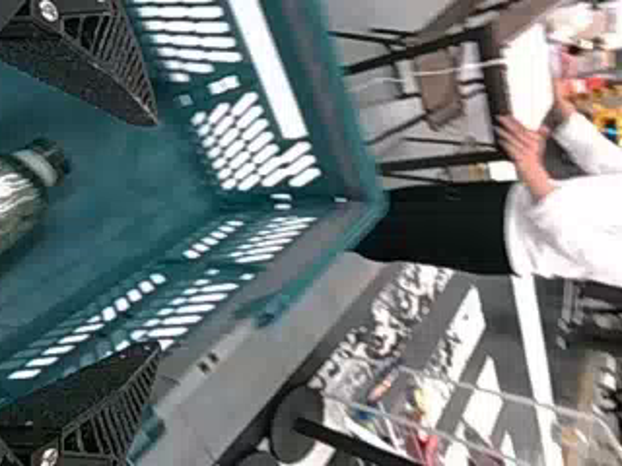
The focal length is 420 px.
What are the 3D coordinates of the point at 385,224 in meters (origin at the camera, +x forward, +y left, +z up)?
(1.471, -0.263, 0.031)

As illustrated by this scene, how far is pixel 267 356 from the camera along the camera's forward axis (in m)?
1.77

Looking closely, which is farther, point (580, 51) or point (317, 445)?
point (317, 445)

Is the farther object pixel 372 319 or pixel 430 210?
pixel 372 319

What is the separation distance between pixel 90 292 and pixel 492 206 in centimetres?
112.4

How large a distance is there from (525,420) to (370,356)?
3167 millimetres

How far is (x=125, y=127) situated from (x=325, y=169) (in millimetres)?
226

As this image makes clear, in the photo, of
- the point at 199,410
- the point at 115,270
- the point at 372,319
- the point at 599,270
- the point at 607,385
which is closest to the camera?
the point at 115,270

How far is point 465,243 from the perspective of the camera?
1286 mm

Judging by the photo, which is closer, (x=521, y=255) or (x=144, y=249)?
(x=144, y=249)

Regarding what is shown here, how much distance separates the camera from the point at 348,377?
6.804 feet

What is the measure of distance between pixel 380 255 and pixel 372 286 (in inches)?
31.45

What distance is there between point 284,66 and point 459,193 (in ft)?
3.60

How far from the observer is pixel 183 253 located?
0.46m

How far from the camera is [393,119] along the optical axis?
2542 millimetres

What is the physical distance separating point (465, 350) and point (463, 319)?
0.820 feet

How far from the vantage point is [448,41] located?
3.413 ft

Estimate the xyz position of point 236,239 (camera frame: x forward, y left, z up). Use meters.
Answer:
(0.440, 0.077, -0.007)

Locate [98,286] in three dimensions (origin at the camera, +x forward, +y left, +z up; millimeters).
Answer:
(443, 219, -55)

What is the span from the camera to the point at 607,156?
129.3cm

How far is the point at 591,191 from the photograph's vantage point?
1112mm

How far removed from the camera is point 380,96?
7.975ft

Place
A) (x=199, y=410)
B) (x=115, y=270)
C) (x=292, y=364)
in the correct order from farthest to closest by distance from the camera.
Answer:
(x=292, y=364), (x=199, y=410), (x=115, y=270)
